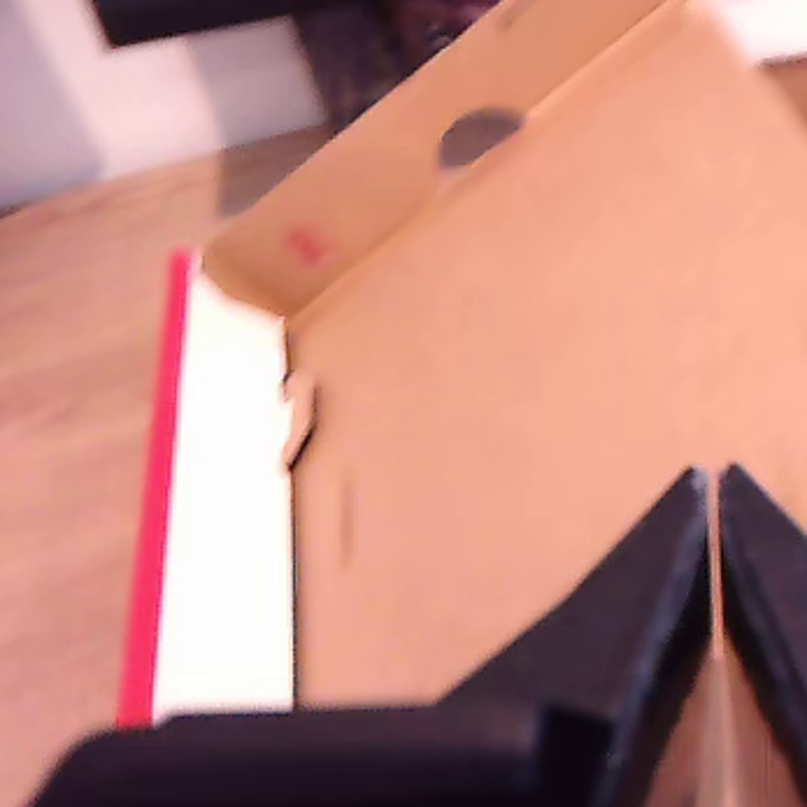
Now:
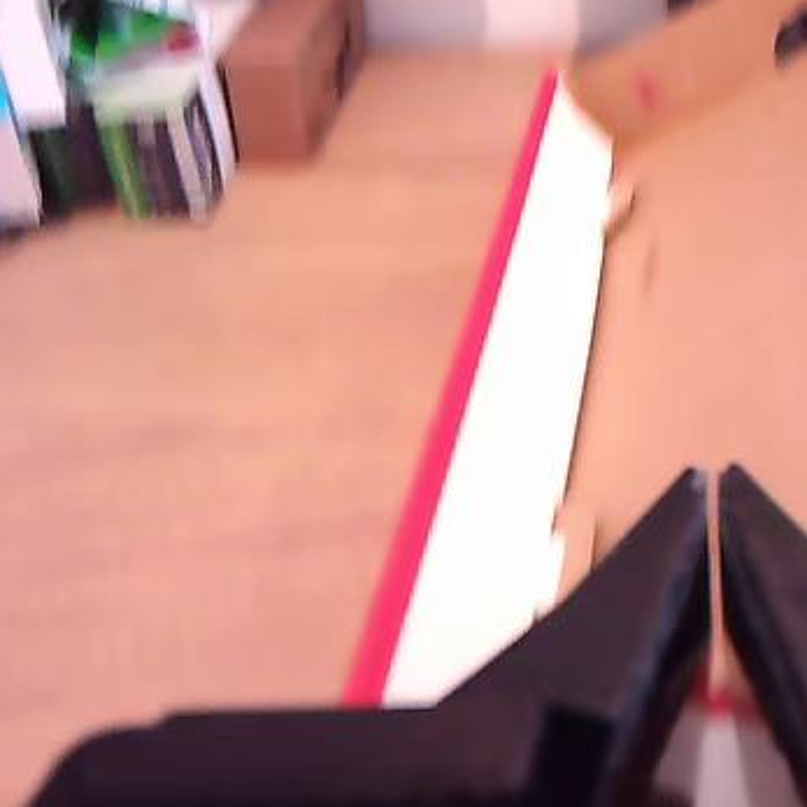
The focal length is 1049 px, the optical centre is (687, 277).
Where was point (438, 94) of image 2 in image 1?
[58, 278]
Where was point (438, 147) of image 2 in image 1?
[67, 363]
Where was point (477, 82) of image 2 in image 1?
[105, 247]
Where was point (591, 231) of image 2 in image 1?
[263, 482]
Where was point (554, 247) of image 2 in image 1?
[211, 548]
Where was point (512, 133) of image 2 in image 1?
[159, 316]
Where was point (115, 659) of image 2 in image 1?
out of view
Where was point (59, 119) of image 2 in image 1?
out of view
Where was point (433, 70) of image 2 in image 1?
[47, 243]
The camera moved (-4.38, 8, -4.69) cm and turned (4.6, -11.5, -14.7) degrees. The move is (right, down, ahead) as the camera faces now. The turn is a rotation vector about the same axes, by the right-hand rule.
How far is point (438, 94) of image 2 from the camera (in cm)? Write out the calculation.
In image 1: (58, 278)
Lens distortion: small
Without the rotation = (58, 278) rotated by (-4.6, 11.5, 14.7) degrees = (323, 238)
Shift in y = 238 - 94 = 144 px
Pixels from centre = 238 - 277 = -39 px
Depth = (focal length × move down - pixels from centre × move ahead) / shift = (1049 × 8 - (-39) × (-4.69)) / 144 = (8392 - 182.91) / 144 = 8209.09 / 144 = 57.0 cm
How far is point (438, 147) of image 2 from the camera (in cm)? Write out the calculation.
In image 1: (67, 363)
Lens distortion: small
Without the rotation = (67, 363) rotated by (-4.6, 11.5, 14.7) degrees = (309, 315)
Shift in y = 315 - 147 = 168 px
Pixels from centre = 315 - 277 = 38 px
Depth = (focal length × move down - pixels from centre × move ahead) / shift = (1049 × 8 - 38 × (-4.69)) / 168 = (8392 - (-178.22)) / 168 = 8570.22 / 168 = 51.0 cm
